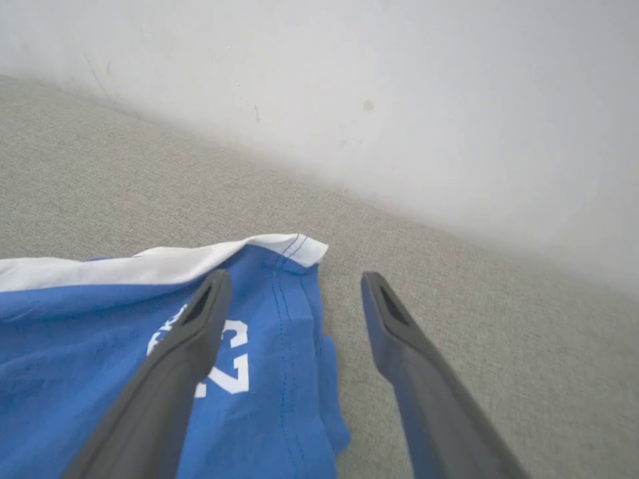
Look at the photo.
Depth comparison of the spot at pixel [557, 446] and the spot at pixel [528, 30]: the farther is the spot at pixel [528, 30].
The spot at pixel [174, 338] sits 8 cm from the camera.
The range from the camera to the spot at pixel [502, 181] is 32 cm.
The range from the camera to the spot at pixel [554, 257] is 35 cm.
The spot at pixel [528, 338] is at a depth of 22 cm.
As far as I can tell, the spot at pixel [415, 208] is 38 cm from the camera.
